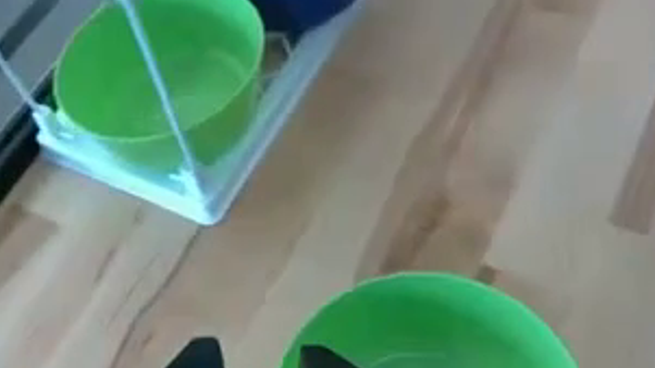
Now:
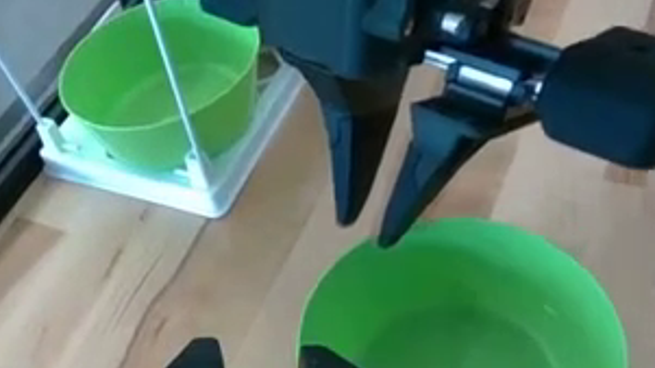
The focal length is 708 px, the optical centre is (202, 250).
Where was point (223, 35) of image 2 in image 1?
[227, 23]
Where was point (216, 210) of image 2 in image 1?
[209, 217]
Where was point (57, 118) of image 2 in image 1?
[52, 106]
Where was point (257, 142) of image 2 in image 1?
[258, 144]
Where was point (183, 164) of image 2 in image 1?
[177, 170]
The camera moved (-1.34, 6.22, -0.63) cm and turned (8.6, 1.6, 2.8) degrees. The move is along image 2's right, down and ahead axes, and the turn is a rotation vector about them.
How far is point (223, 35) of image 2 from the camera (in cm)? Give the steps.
Same point in image 1: (227, 23)
Lens distortion: small
Without the rotation = (227, 23) rotated by (-8.6, -1.6, -2.8) degrees = (198, 135)
Parallax in y = 135 - 35 = 100 px
Pixels from centre = 135 - 250 = -115 px
Depth = (focal length × move down - pixels from centre × move ahead) / parallax = (708 × 6.22 - (-115) × (-0.63)) / 100 = (4403.76 - 72.45) / 100 = 4331.31 / 100 = 43.3 cm
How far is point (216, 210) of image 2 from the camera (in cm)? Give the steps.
Same point in image 1: (209, 217)
Lens distortion: small
Without the rotation = (209, 217) rotated by (-8.6, -1.6, -2.8) degrees = (190, 324)
Parallax in y = 324 - 210 = 114 px
Pixels from centre = 324 - 250 = 74 px
Depth = (focal length × move down - pixels from centre × move ahead) / parallax = (708 × 6.22 - 74 × (-0.63)) / 114 = (4403.76 - (-46.62)) / 114 = 4450.38 / 114 = 39.0 cm
